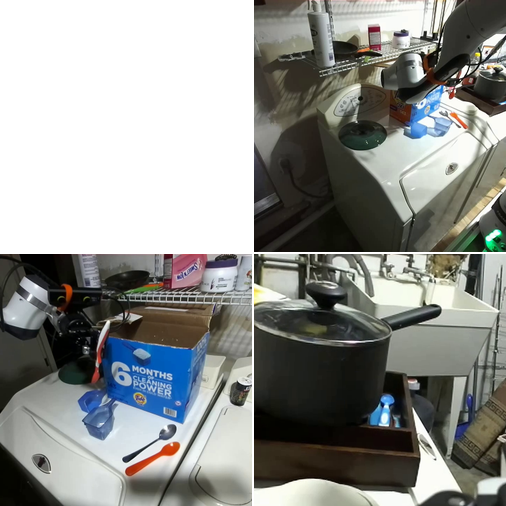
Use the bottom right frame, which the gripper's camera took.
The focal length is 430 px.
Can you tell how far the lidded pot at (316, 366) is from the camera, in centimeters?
Roughly 56.3 cm from the viewpoint.
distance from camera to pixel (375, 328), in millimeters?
Approximately 629 mm.
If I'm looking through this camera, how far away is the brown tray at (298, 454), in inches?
The camera is 22.4 in from the brown tray at (298, 454).
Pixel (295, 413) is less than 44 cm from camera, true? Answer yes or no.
No
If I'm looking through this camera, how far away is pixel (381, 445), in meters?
Somewhere near 0.632 m.
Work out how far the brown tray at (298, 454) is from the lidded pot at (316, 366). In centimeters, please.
11.3 cm or so.
